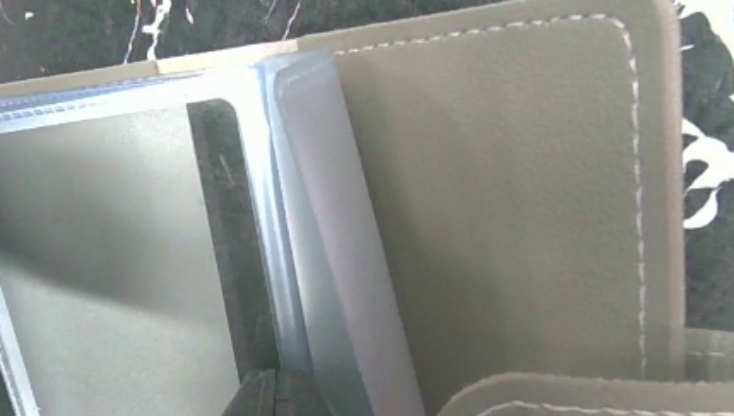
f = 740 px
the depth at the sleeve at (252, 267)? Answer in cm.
14.1 cm
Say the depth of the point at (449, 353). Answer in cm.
12.9 cm
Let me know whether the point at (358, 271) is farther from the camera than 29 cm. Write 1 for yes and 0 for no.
0
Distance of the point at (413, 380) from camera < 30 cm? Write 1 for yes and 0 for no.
1
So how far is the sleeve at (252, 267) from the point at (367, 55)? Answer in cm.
4.4 cm
